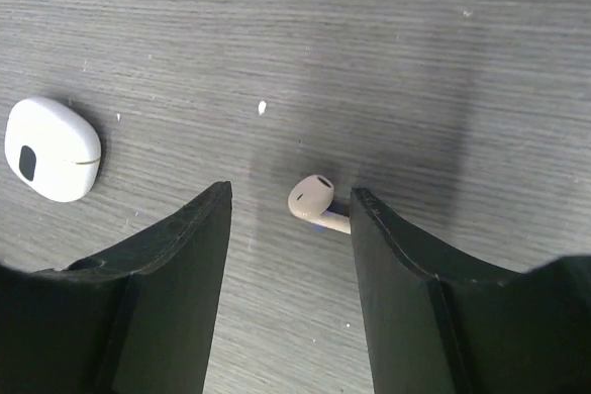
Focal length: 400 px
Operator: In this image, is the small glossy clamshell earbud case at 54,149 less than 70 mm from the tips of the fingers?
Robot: Nope.
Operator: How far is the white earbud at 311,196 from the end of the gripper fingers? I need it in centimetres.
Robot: 0.9 cm.
